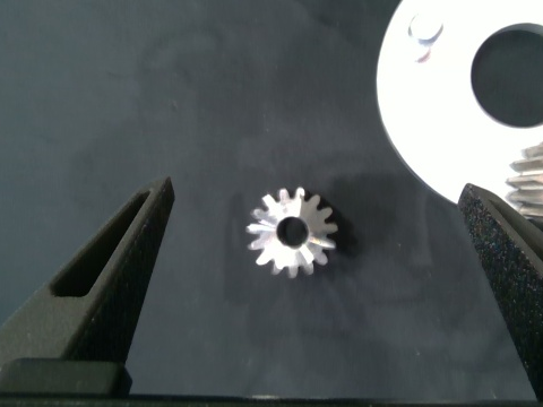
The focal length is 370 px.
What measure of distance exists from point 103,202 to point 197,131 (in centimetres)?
6.8

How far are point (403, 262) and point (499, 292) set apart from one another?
9.2 cm

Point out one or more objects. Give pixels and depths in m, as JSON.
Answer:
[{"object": "disc", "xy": [434, 124], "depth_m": 0.178}]

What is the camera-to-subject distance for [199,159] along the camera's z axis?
0.202 metres

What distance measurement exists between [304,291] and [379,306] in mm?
40

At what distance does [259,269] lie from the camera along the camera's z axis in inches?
7.87

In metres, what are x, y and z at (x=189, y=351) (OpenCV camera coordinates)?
(-0.046, 0.083, 0.208)

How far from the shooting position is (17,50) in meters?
0.216

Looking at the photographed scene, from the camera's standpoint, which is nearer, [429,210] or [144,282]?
[144,282]

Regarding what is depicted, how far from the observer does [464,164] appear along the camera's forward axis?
177mm

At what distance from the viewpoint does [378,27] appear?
0.186m

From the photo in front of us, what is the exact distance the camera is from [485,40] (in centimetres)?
17.5

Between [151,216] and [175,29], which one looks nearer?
[151,216]

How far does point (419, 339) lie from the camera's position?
0.188 metres

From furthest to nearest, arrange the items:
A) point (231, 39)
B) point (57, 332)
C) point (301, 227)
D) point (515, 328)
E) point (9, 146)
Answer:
point (9, 146) → point (231, 39) → point (301, 227) → point (515, 328) → point (57, 332)

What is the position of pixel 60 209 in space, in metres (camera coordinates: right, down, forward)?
(-0.121, 0.004, 0.215)

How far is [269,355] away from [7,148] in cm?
19.3

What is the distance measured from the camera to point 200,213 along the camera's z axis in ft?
0.666
